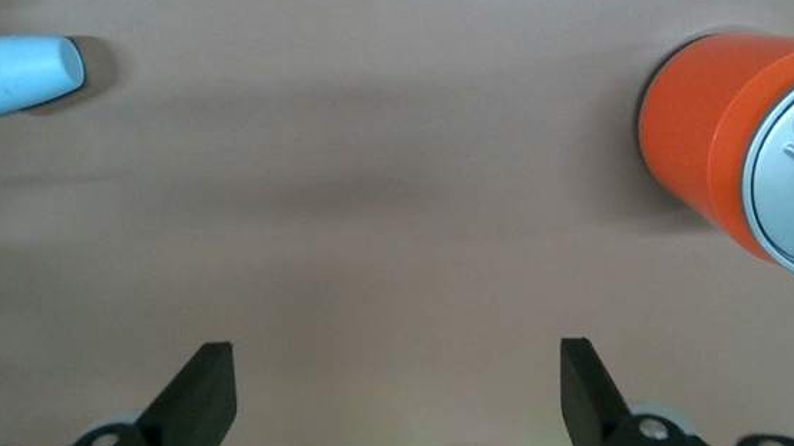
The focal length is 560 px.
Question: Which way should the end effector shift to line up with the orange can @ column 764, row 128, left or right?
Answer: right

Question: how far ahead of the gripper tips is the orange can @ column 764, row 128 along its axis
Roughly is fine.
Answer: 22 cm

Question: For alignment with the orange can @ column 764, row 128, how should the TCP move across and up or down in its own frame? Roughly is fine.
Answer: 24 cm right, 5 cm up

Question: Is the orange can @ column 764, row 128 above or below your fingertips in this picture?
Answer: above

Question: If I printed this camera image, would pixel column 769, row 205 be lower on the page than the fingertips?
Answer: no

